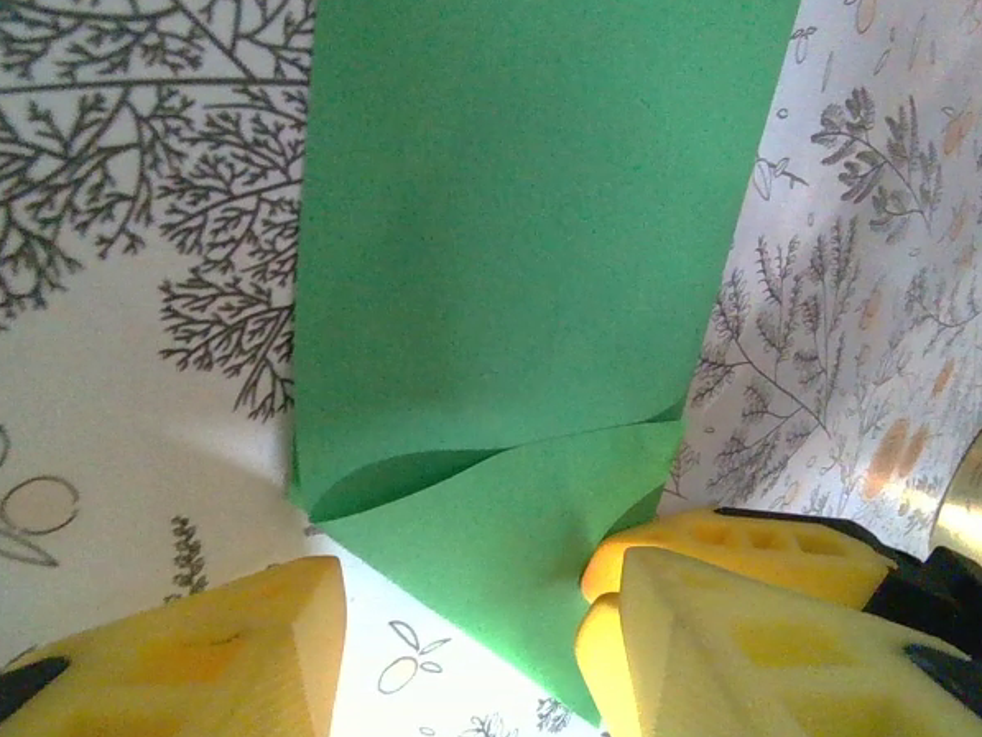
Which border of the image, right or left, is nearer to the gold tin @ column 964, row 515?
=> Right
If this image were displayed mirrored, would the part of the gold tin @ column 964, row 515 show up on the right or left half?
=> Left
